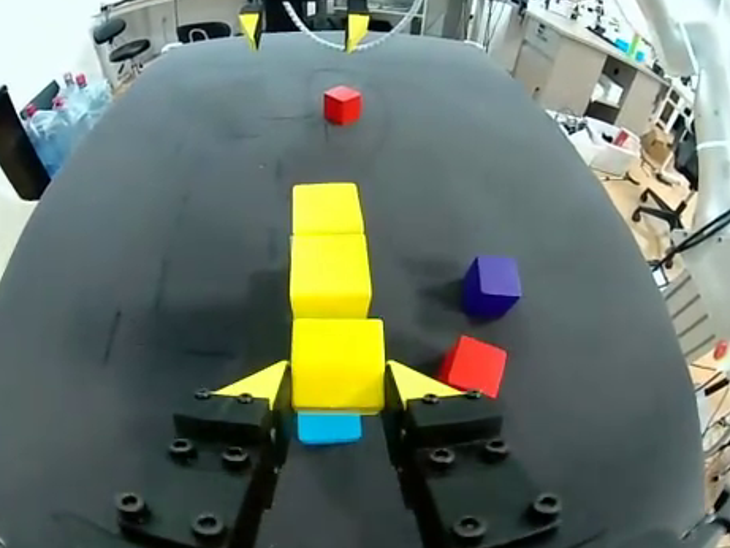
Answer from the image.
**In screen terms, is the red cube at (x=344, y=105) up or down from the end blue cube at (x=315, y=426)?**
up

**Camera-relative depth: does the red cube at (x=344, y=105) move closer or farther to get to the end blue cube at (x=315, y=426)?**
closer

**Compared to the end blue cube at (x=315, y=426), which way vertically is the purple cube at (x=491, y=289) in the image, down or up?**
up

